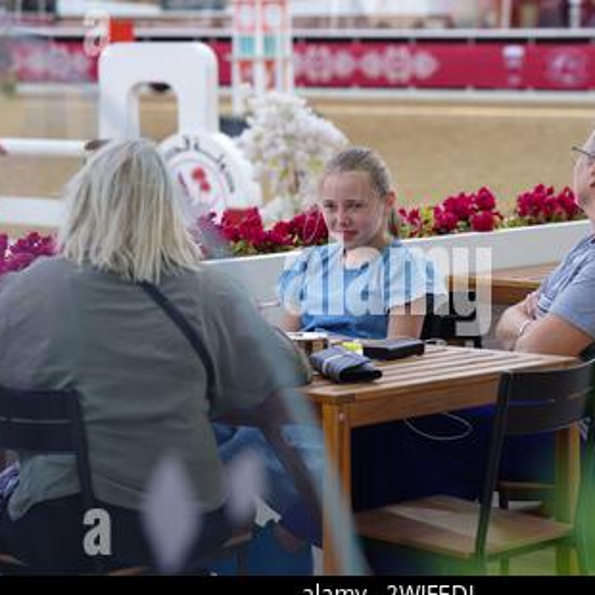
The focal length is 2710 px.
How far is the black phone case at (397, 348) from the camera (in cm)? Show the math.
Edge pixels: (362, 351), (425, 348)
True size ≈ 12.8 cm
Size in pixels = √((425 − 362)² + (351 − 348)²) = 63 px
Depth = focal length × true size ÷ size in pixels = 2710 × 12.8 ÷ 63 = 550.6 cm
